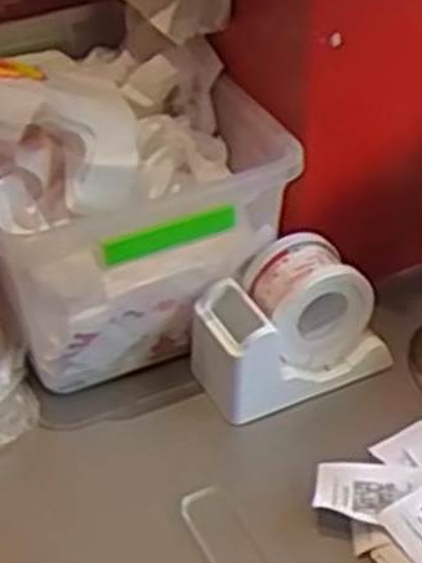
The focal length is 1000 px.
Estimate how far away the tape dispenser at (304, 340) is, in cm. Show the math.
Edges: (190, 363), (374, 293)
Actual span ≈ 16.2 cm
Apparent span = √((374 - 190)² + (363 - 293)²) = 197 px
Distance from the camera = focal length · actual span / apparent span = 1000 · 16.2 / 197 = 82.2 cm
